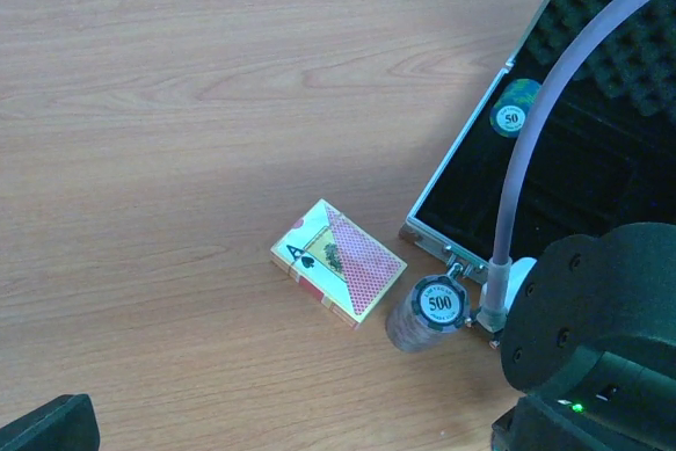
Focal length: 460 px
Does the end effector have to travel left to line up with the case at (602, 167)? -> no
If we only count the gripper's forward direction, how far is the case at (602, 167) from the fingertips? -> about 33.9 cm
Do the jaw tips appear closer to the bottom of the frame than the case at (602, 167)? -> yes
